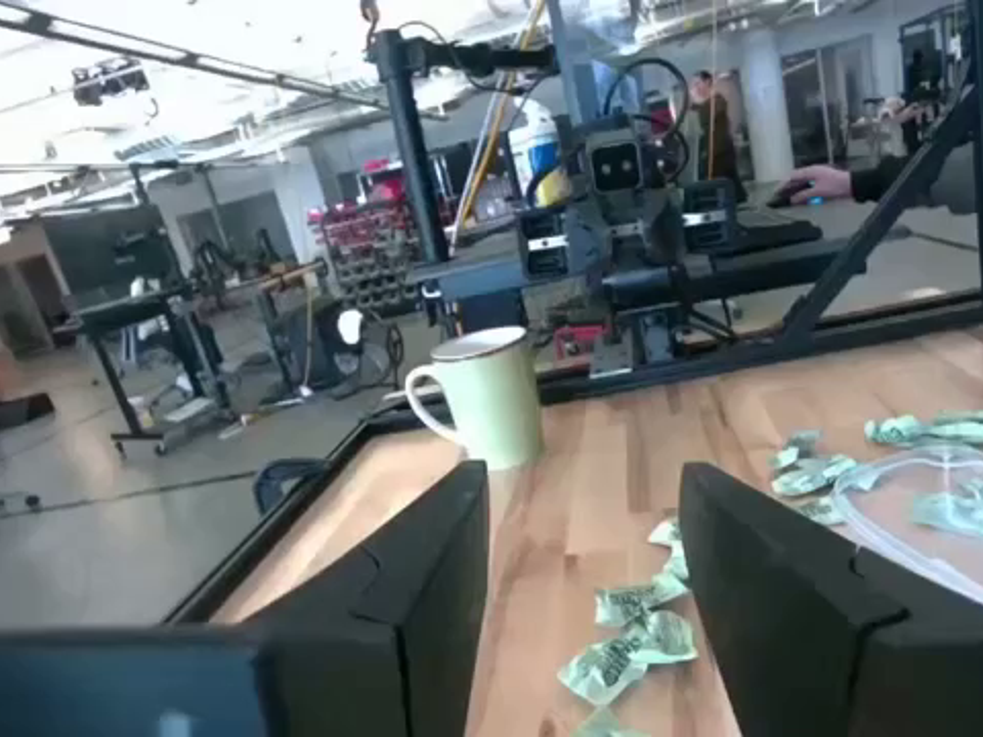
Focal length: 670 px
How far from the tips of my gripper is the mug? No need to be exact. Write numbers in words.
three hundred seventy-one millimetres
